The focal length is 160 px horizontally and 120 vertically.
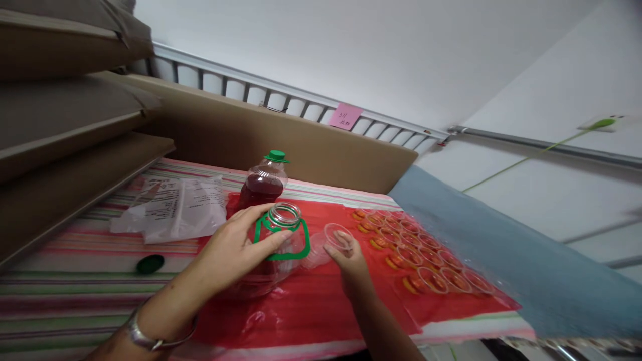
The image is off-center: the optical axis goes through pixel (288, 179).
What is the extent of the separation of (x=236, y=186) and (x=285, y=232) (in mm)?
486

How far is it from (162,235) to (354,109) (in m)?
1.010

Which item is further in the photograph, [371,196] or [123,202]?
[371,196]

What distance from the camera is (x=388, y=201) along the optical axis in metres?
0.905

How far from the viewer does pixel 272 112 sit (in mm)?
698

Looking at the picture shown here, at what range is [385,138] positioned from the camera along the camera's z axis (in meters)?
0.962

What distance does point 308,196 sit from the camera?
717mm

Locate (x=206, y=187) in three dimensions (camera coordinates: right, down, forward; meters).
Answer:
(-0.253, 0.033, 0.486)

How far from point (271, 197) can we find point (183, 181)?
0.281m

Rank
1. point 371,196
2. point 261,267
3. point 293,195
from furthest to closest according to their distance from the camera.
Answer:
point 371,196 > point 293,195 > point 261,267

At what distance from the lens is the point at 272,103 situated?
0.775 meters

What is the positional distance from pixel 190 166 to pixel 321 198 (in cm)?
60.2

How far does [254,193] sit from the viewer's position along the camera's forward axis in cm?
43.5

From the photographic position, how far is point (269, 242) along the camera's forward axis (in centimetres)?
16.7

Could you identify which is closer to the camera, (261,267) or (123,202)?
(261,267)

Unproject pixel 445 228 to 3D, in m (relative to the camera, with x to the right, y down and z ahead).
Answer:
(0.707, 0.296, 0.709)

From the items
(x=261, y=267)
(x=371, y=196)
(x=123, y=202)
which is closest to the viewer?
(x=261, y=267)

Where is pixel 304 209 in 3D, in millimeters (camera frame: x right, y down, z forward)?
(61, 156, 599)

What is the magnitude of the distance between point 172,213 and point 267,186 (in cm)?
26.5

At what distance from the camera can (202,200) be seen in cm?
44.1

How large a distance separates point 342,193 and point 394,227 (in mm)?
294

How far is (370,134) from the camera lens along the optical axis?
0.933 meters
